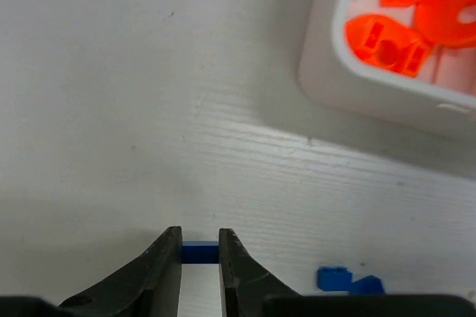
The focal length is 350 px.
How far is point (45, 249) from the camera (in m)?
0.168
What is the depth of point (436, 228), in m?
0.196
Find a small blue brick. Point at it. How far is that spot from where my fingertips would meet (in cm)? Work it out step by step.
Where the fingertips would meet: pixel (205, 236), depth ~ 14.9 cm
Small blue brick: pixel (332, 278), depth ~ 18.2 cm
Ahead = object depth - fingertip depth = 18.2 - 14.9 = 3.3 cm
Right of the fingertips ~ 6.4 cm
Down from the fingertips ~ 2.6 cm
Distance = sqrt(ahead**2 + right**2 + down**2) = sqrt(3.3**2 + 6.4**2 + 2.6**2) = 7.7 cm
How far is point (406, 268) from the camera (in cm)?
19.5
